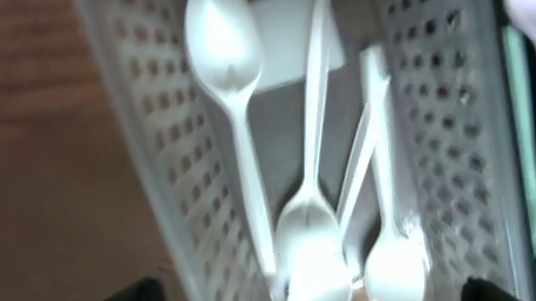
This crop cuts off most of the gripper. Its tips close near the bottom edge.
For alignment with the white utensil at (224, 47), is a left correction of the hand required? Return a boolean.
true
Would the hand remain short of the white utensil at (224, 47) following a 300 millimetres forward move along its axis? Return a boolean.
false
